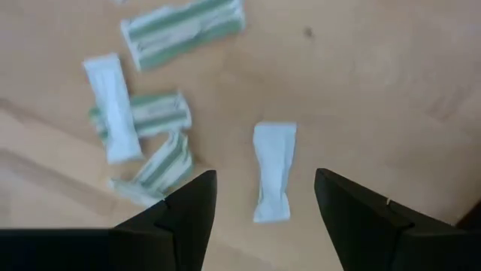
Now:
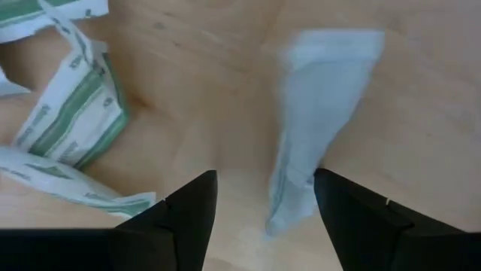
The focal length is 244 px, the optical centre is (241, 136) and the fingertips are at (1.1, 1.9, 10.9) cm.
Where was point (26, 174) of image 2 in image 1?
[138, 197]
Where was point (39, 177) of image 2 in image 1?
[144, 199]
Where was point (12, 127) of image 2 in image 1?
[133, 173]
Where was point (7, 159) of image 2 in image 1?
[129, 189]
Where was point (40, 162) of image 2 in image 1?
[145, 191]
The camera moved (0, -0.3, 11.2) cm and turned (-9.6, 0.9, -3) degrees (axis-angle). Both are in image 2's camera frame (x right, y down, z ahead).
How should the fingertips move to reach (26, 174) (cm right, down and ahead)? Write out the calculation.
Match in image 1: (138, 197)
Lens distortion: small
Without the rotation = (138, 197) rotated by (9.6, -0.9, 3) degrees = (134, 150)
Disparity in x = 134 − 26 = 108 px
Pixels from centre = 134 − 241 = -107 px
Depth = (focal length × move right − pixels from centre × move ahead) ÷ disparity = (244 × 0 − (-107) × 11.2) ÷ 108 = (0 − (-1198.4)) ÷ 108 = 1198.4 ÷ 108 = 11.1 cm
Right of the camera = (x − centre x) × depth ÷ focal length = (26 − 241) × 11.1 ÷ 244 = -9.8 cm
Down from the camera = (y − centre y) × depth ÷ focal length = (174 − 136) × 11.1 ÷ 244 = 1.7 cm
From the fingertips = (right, down, depth) − fingertips = (-9.8, 1.7, 11.1) − (1.1, 1.9, 10.9) = (-10.9, -0.2, 0.2) cm
Between the fingers? no
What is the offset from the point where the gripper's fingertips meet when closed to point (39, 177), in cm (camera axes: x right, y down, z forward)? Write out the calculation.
Match in image 1: (144, 199)
Lens distortion: small
Without the rotation = (144, 199) rotated by (9.6, -0.9, 3) degrees = (140, 152)
Disparity in x = 140 − 39 = 101 px
Pixels from centre = 140 − 241 = -101 px
Depth = (focal length × move right − pixels from centre × move ahead) ÷ disparity = (244 × 0 − (-101) × 11.2) ÷ 101 = (0 − (-1131.2)) ÷ 101 = 1131.2 ÷ 101 = 11.2 cm
Right of the camera = (x − centre x) × depth ÷ focal length = (39 − 241) × 11.2 ÷ 244 = -9.3 cm
Down from the camera = (y − centre y) × depth ÷ focal length = (177 − 136) × 11.2 ÷ 244 = 1.9 cm
From the fingertips = (right, down, depth) − fingertips = (-9.3, 1.9, 11.2) − (1.1, 1.9, 10.9) = (-10.4, 0.0, 0.3) cm
Between the fingers? no
